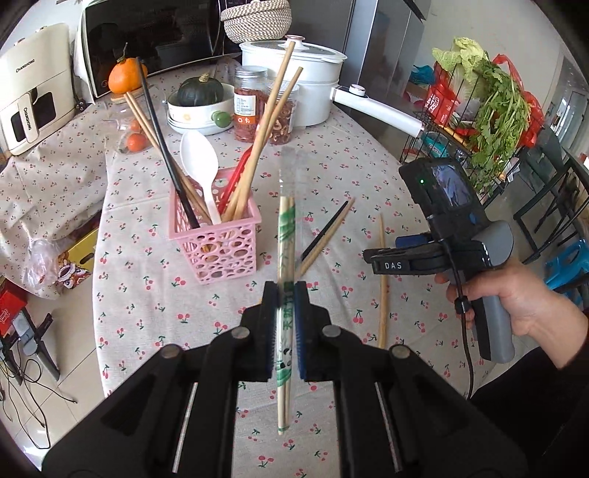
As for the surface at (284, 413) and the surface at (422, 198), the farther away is the surface at (422, 198).
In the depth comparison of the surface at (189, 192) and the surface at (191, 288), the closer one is the surface at (189, 192).
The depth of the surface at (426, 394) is 4.4 cm.
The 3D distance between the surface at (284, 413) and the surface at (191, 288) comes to 17.1 cm.
